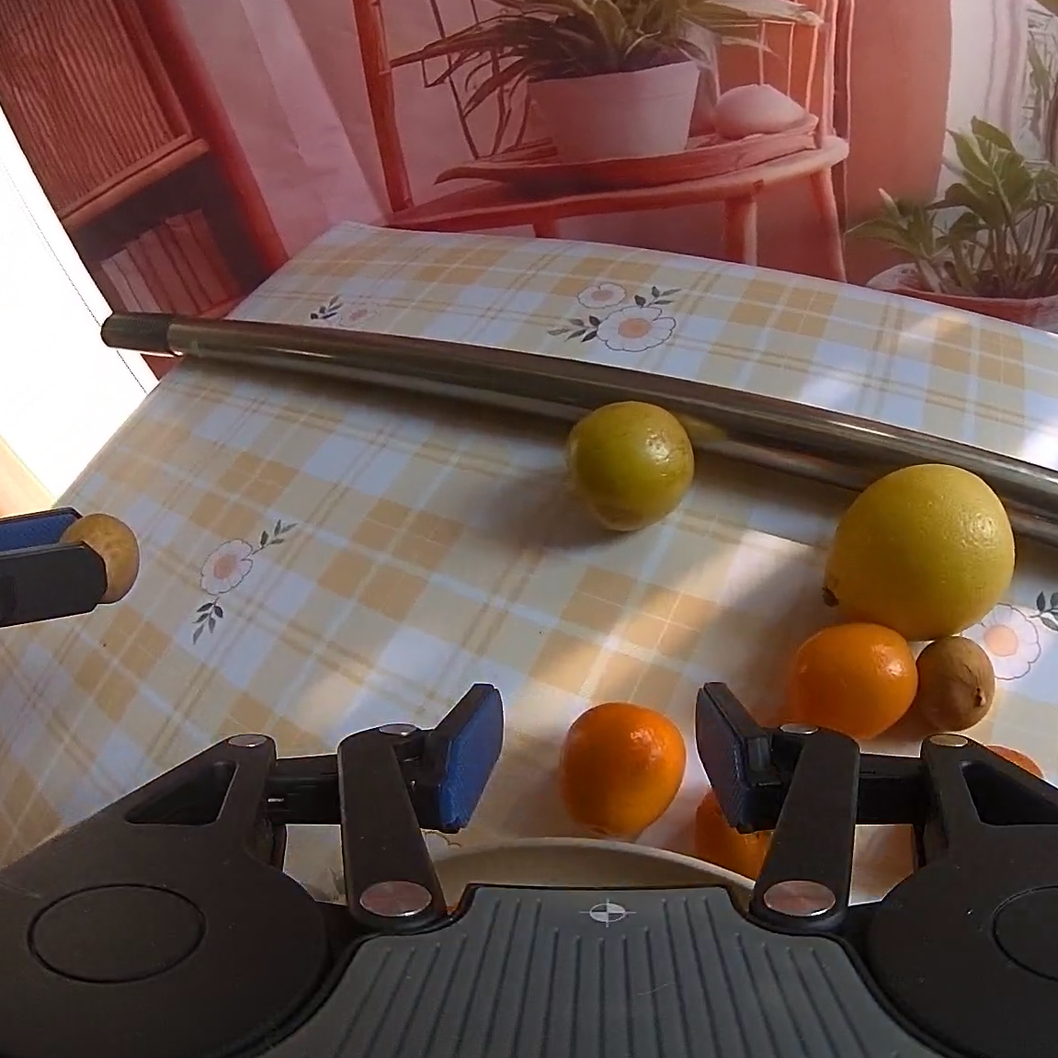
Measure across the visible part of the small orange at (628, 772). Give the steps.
True size ≈ 3.4 cm
Edges: (561, 753), (680, 787)
Apparent size = √((680 - 561)² + (787 - 753)²) = 124 px
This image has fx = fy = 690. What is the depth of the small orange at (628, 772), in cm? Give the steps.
Depth = focal length × true size / apparent size = 690 × 3.4 / 124 = 18.9 cm
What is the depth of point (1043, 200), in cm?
57.5
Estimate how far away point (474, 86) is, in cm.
45.7
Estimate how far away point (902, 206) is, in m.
0.60
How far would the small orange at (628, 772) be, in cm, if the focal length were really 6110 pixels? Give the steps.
Depth = focal length × true size / apparent size = 6110 × 3.4 / 124 = 167.5 cm
